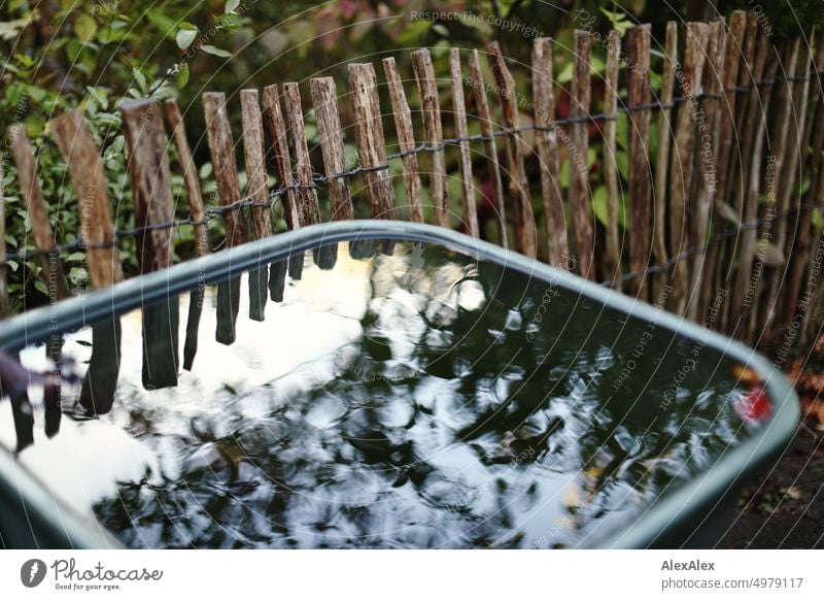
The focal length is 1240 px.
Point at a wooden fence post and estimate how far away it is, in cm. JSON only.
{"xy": [737, 158], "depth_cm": 299.7}
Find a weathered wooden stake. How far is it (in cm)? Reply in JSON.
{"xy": [749, 192], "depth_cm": 303.4}
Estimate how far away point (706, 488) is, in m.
1.772
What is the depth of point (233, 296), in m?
2.044
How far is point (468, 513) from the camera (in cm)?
175.5
